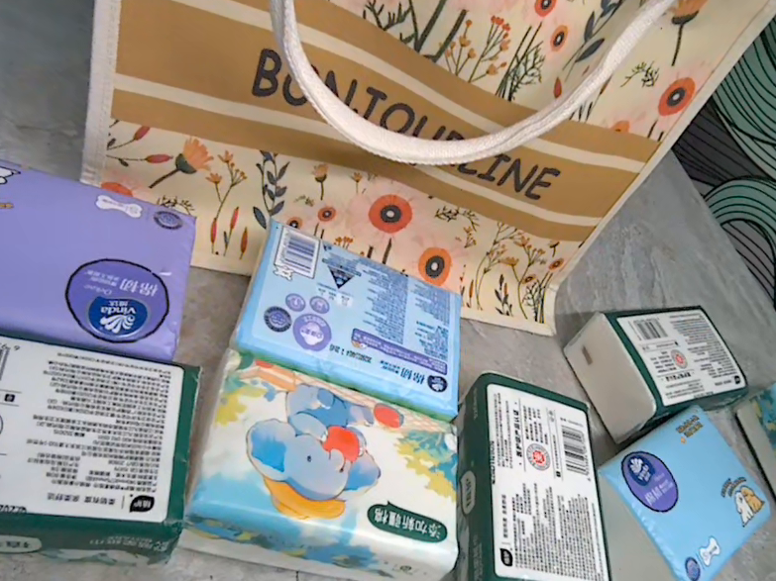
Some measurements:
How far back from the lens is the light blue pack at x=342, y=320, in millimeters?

398 mm

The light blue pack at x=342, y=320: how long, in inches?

5 in

